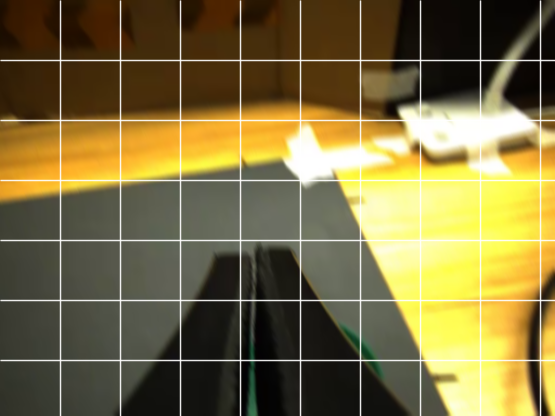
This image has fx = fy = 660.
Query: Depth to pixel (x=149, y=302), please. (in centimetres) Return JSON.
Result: {"result_cm": 38.4}
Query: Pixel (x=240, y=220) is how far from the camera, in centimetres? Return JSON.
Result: {"result_cm": 43.6}
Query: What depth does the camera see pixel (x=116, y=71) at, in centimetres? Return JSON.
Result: {"result_cm": 51.0}
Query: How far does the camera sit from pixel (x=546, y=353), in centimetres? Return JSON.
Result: {"result_cm": 36.7}
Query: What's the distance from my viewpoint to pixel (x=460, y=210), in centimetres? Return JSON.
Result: {"result_cm": 44.6}
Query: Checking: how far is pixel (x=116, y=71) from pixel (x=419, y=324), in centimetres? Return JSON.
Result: {"result_cm": 30.0}
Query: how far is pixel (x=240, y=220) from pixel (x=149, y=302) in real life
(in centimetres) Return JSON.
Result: {"result_cm": 8.6}
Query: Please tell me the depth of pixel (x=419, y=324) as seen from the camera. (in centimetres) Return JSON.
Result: {"result_cm": 37.8}
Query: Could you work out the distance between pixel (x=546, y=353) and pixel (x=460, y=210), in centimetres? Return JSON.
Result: {"result_cm": 11.4}
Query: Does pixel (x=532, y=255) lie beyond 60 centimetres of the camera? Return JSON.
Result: {"result": false}
